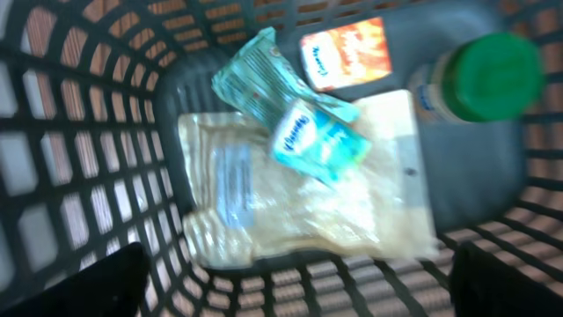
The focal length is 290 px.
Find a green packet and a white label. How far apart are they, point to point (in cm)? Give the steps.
Green packet: pixel (259, 84), depth ≈ 26.2 cm
White label: pixel (235, 211), depth ≈ 26.7 cm
Gap across the image ≈ 11.9 cm
Depth gap = 26.7 - 26.2 = 0.5 cm
Straight-line distance = √(gap across the image² + depth gap²) = √(11.9² + 0.5²) = 11.9 cm
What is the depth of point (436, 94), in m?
0.24
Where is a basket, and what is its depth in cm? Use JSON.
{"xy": [110, 62], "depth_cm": 20.0}
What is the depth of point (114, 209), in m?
0.19
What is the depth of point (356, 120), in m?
0.28
